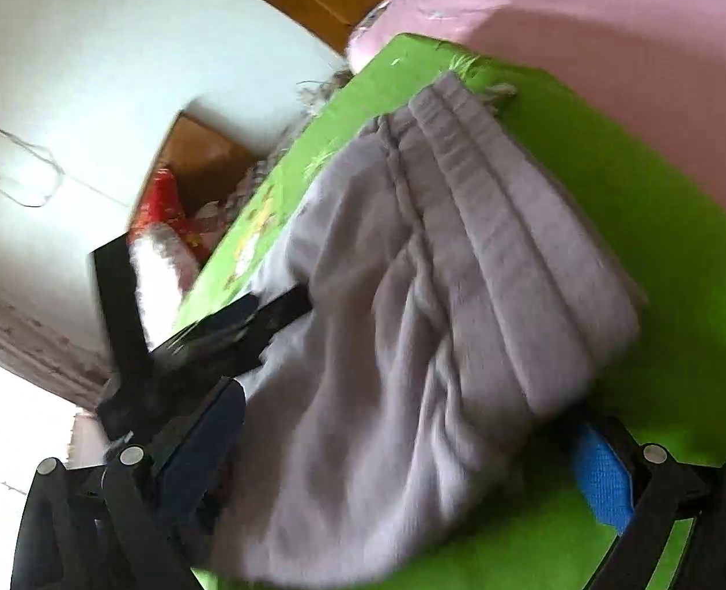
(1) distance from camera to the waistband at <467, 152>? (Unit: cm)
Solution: 14.5 cm
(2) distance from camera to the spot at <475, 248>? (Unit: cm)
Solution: 12.2 cm
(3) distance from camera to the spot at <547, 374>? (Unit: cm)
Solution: 8.7 cm
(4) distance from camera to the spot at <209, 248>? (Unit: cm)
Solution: 143.7 cm
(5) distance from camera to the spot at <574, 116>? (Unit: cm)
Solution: 14.5 cm
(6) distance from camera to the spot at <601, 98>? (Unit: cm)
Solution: 22.4 cm
